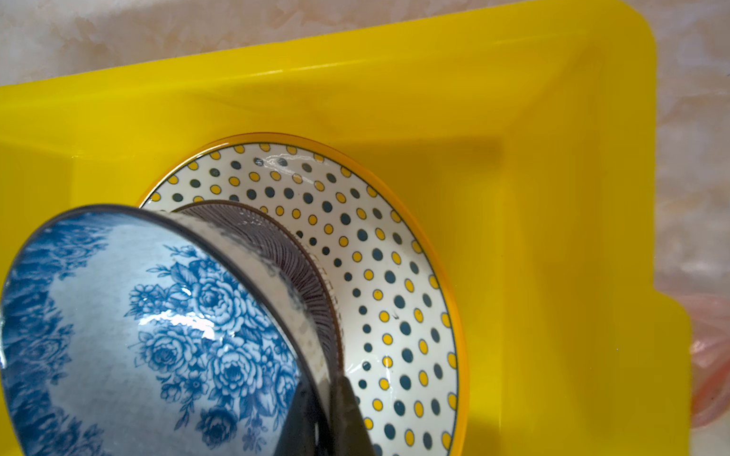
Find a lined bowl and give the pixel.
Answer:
(299, 247)

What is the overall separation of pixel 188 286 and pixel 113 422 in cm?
5.6

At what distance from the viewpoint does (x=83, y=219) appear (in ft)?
0.281

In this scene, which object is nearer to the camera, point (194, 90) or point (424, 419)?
point (194, 90)

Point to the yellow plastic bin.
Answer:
(571, 190)

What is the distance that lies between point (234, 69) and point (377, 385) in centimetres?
15.4

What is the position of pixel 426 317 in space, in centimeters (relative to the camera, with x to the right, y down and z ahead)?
(2.6, 3.8, 15.3)

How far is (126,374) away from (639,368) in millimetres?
171

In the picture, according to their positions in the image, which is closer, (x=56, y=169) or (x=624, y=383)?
(x=624, y=383)

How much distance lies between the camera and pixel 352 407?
0.082 m

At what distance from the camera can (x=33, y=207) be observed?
0.216 meters

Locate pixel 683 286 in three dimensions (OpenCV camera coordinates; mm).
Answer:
(154, 26, 182)

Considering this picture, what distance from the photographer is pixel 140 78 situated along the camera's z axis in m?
0.123

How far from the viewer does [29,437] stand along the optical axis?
100 millimetres

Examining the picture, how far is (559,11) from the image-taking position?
9.7cm

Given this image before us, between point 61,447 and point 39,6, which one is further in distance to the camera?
point 39,6

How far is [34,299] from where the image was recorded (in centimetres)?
9.7

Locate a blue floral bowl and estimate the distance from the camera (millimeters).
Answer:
[137, 336], 121 millimeters

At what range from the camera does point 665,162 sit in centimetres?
18.2

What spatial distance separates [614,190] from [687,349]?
4.1 cm
